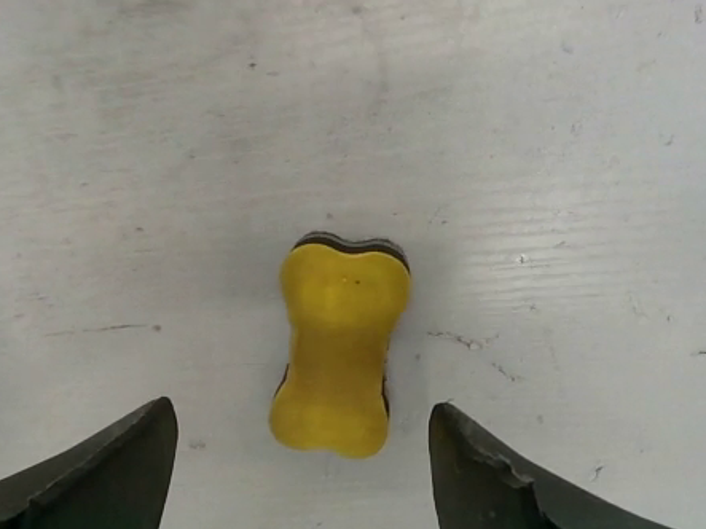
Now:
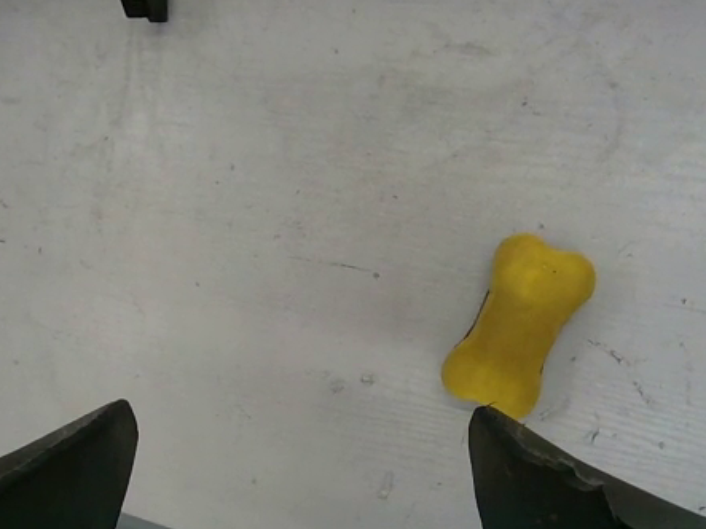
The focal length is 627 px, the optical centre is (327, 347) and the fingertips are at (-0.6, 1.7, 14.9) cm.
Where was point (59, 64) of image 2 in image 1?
out of view
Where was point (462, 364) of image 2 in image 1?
[290, 412]
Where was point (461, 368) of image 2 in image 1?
[290, 417]
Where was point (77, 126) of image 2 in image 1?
out of view
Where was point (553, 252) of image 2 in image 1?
[350, 258]
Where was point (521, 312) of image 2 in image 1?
[336, 340]
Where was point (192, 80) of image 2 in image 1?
out of view
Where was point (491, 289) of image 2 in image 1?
[292, 322]
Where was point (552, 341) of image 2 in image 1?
[383, 358]
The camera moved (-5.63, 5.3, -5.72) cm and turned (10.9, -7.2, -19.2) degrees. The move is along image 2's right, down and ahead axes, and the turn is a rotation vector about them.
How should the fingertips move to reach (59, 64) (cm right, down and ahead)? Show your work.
Same point in image 1: out of view, so can't triangulate
Depth by eye ≈ 31.4 cm
Right of the camera ≈ -13.6 cm
Down from the camera ≈ -14.4 cm
From the fingertips = (right, down, depth) - fingertips = (-13.6, -14.4, 31.4) - (-0.6, 1.7, 14.9) = (-13.0, -16.1, 16.5) cm
Between the fingers? no
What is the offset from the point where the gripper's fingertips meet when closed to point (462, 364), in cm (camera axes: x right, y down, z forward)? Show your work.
Same point in image 1: (290, 412)
Lens distortion: small
Without the rotation = (290, 412) rotated by (-10.9, 7.2, 19.2) degrees = (327, 531)
Parallax in y = 531 - 364 = 167 px
Pixels from centre = 531 - 347 = 184 px
Depth = (focal length × move down - pixels from centre × move ahead) / parallax = (627 × 5.3 - 184 × (-5.72)) / 167 = (3323.1 - (-1052.48)) / 167 = 4375.58 / 167 = 26.2 cm
Right of the camera = (x - centre x) × depth / focal length = (462 - 327) × 26.2 / 627 = 5.6 cm
Down from the camera = (y - centre y) × depth / focal length = (364 - 347) × 26.2 / 627 = 0.7 cm
From the fingertips = (right, down, depth) - fingertips = (5.6, 0.7, 26.2) - (-0.6, 1.7, 14.9) = (6.2, -1.0, 11.3) cm
Between the fingers? no
